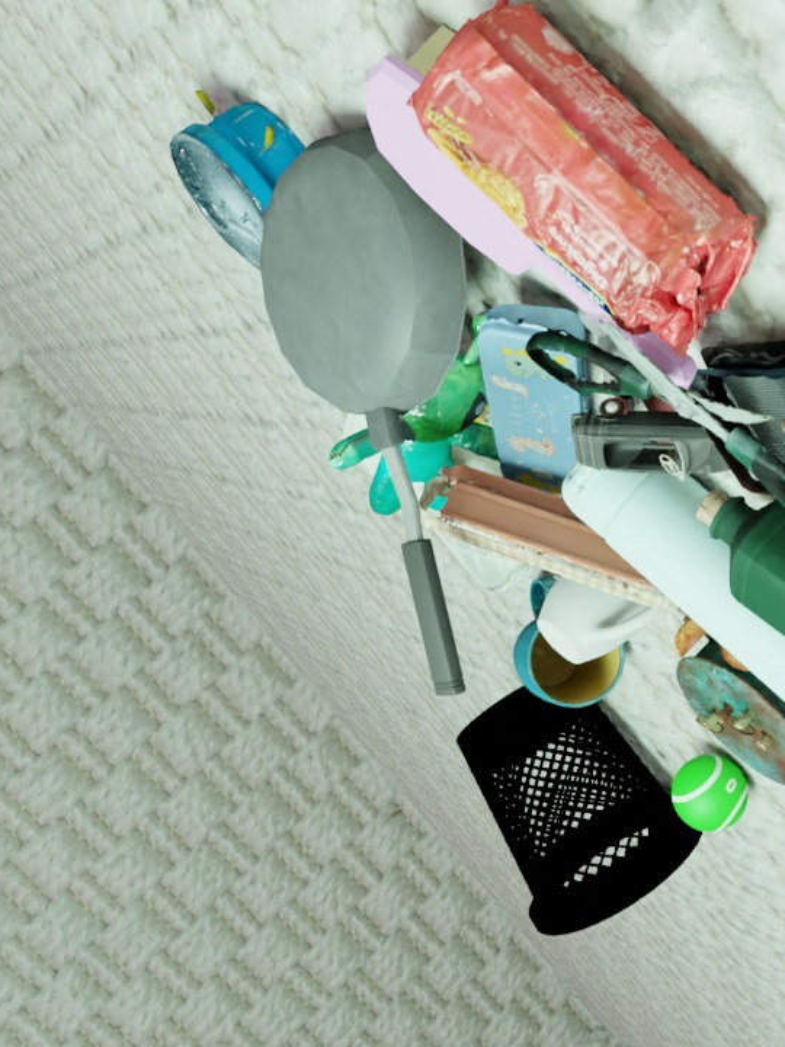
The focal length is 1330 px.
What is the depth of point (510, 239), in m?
0.665
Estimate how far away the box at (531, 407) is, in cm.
85.8
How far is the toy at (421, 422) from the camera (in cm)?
92.5
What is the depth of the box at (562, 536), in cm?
88.4
